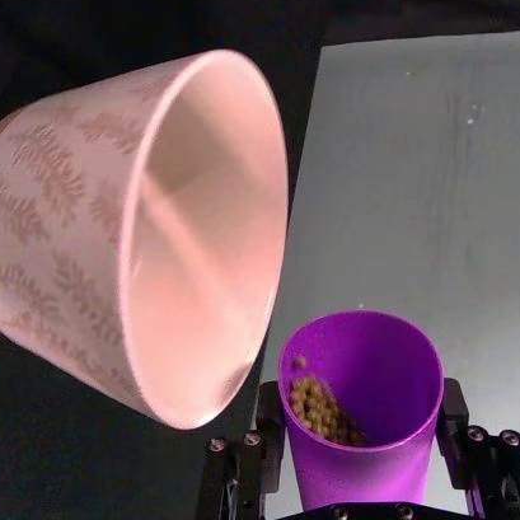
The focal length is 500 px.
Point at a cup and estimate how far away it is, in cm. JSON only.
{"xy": [120, 209], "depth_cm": 12.5}
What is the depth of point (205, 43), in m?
0.309
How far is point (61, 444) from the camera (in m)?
0.220
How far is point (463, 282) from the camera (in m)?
0.733
